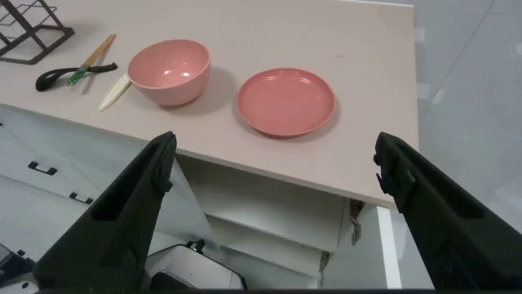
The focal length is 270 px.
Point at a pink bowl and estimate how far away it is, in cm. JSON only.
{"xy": [169, 71], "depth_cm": 52.2}
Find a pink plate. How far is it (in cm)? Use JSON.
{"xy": [286, 100], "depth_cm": 48.4}
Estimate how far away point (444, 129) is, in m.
0.940
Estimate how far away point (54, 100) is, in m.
0.530
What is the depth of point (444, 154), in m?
1.038
